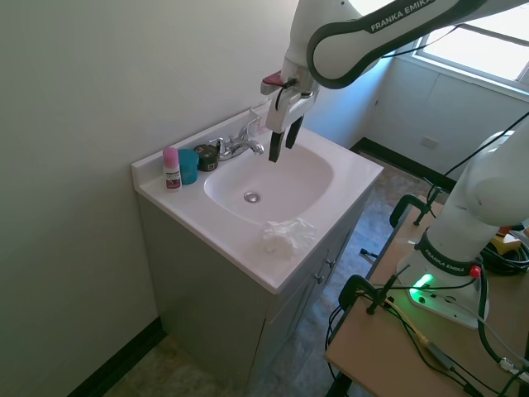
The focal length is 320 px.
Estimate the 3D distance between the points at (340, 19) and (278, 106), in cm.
18.3
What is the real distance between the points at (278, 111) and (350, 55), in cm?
17.7
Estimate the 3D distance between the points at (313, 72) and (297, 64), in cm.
10.3
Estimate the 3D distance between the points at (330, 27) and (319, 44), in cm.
2.8
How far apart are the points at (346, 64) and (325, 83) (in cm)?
5.2
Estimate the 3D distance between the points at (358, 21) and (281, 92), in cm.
17.7
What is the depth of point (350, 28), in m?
0.481
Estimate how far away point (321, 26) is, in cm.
57.4
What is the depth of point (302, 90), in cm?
64.6
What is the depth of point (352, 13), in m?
0.561
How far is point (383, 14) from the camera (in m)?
0.459
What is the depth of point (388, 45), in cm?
47.2
